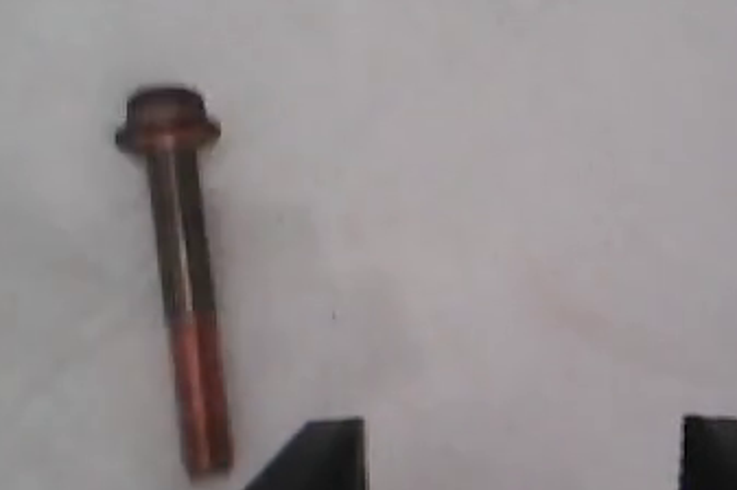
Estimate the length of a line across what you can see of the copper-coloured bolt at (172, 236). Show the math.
Physical span ≈ 6.5 cm
Edges: (166, 85), (182, 461)
Span in pixels = √((182 - 166)² + (461 - 85)²) = 376 px
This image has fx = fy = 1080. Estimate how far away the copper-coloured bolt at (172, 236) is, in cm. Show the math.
Distance from the camera = focal length · physical span / span in pixels = 1080 · 6.5 / 376 = 18.7 cm
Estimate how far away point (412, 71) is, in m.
0.225
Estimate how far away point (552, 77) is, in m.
0.241
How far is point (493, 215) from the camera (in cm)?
22.3
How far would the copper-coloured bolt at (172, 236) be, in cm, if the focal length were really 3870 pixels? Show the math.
Distance from the camera = focal length · physical span / span in pixels = 3870 · 6.5 / 376 = 66.9 cm
